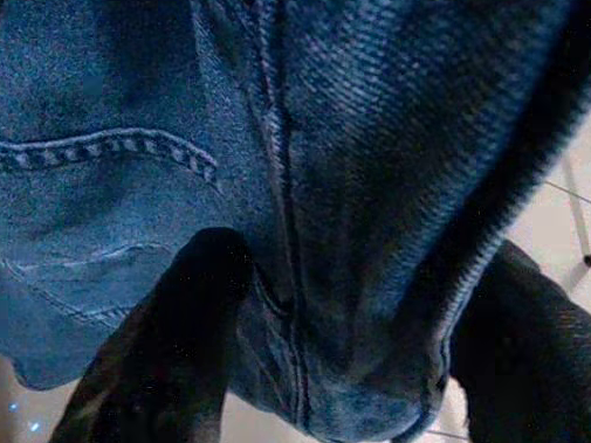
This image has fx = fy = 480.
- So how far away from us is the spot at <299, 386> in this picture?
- about 10.5cm
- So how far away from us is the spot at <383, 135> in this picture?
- about 5.6cm
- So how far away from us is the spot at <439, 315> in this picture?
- about 6.5cm
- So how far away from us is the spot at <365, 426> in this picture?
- about 10.6cm
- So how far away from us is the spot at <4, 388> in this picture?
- about 57.2cm
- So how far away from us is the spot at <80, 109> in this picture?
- about 12.5cm
